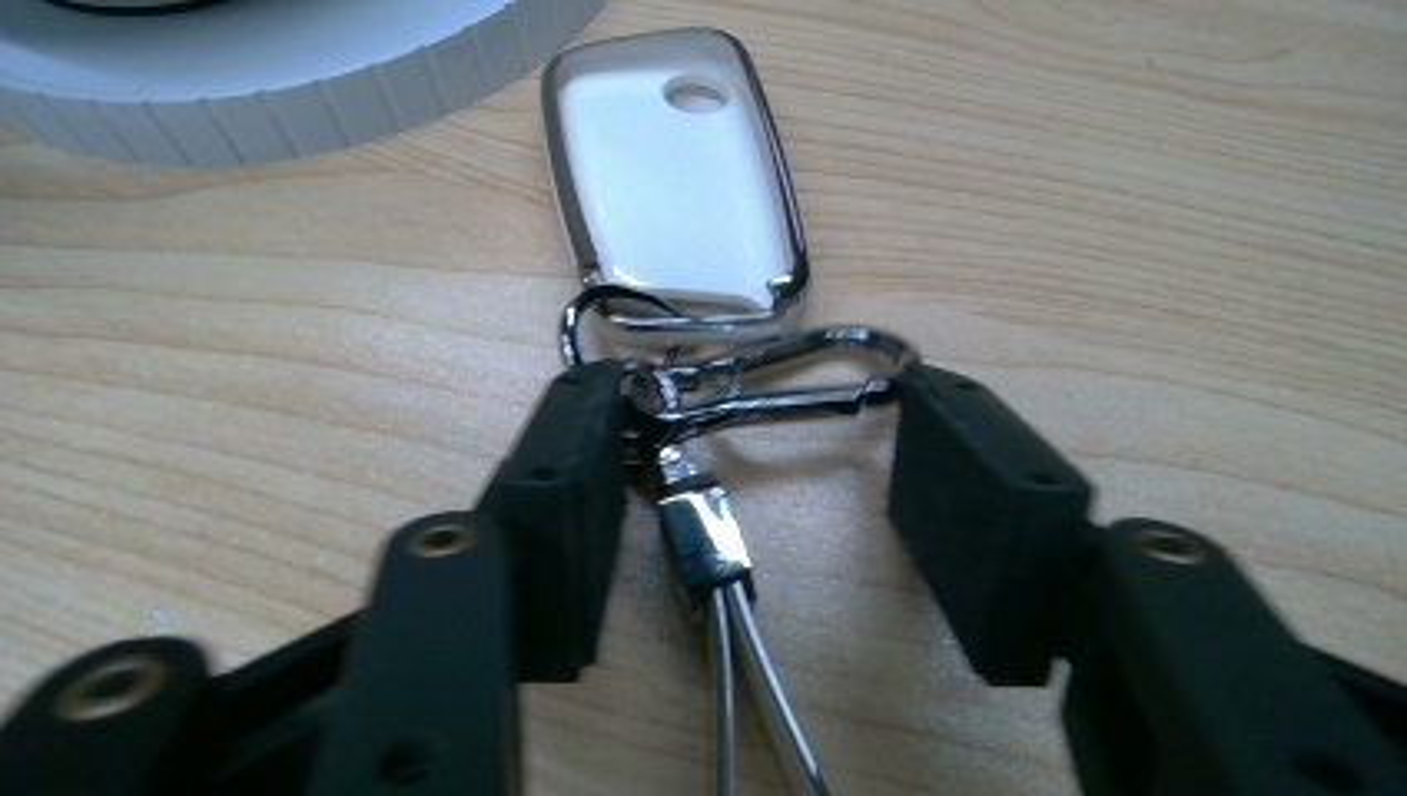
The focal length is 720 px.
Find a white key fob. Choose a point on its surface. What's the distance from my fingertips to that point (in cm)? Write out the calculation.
Where the fingertips would meet: pixel (759, 439), depth ≈ 11.2 cm
White key fob: pixel (675, 200), depth ≈ 12.5 cm
Forward = object depth - fingertip depth = 12.5 - 11.2 = 1.3 cm
Right of the fingertips ≈ -1.3 cm
Down from the fingertips ≈ -4.1 cm
Straight-line distance = √(forward² + right² + down²) = √(1.3² + (-1.3)² + (-4.1)²) = 4.5 cm
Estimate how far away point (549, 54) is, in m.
0.157
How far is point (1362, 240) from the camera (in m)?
0.136
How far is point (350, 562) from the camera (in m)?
0.105
